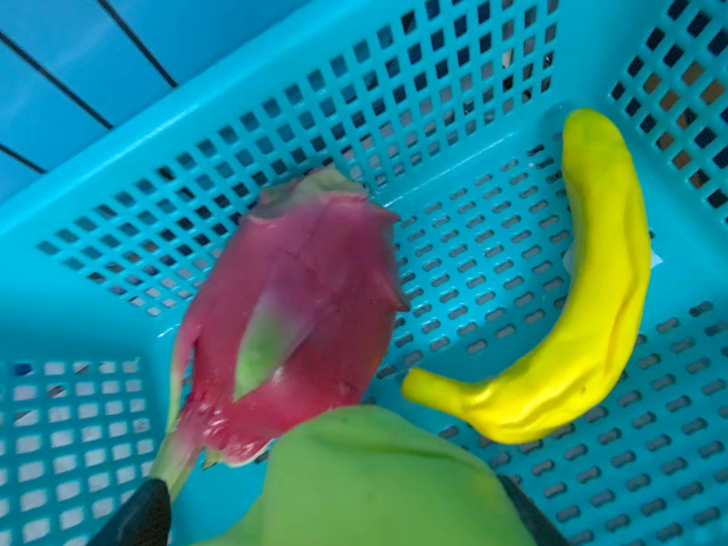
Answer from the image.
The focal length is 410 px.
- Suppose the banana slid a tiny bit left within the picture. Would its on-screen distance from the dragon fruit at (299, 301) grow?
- No
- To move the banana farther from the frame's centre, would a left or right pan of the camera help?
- Left
